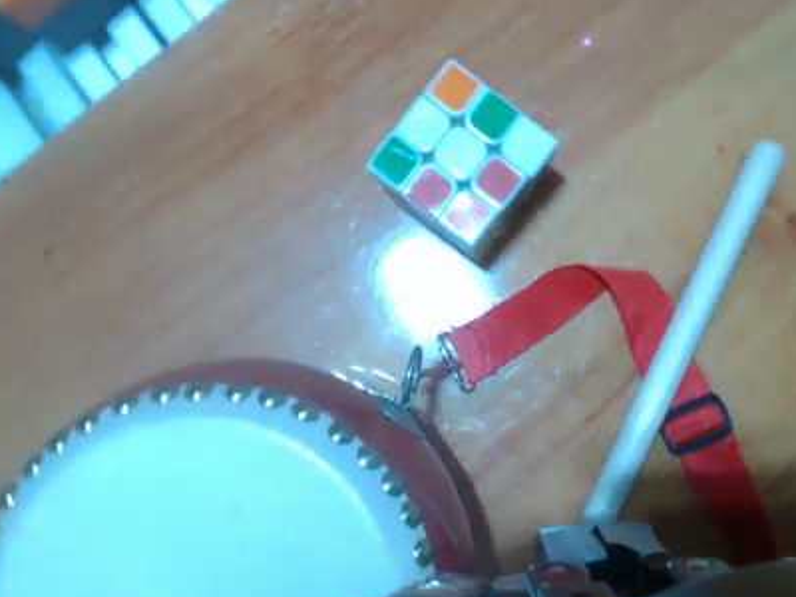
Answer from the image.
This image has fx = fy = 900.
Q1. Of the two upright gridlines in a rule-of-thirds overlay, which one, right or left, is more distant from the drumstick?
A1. left

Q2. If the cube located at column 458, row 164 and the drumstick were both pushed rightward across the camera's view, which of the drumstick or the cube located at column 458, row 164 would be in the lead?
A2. the drumstick

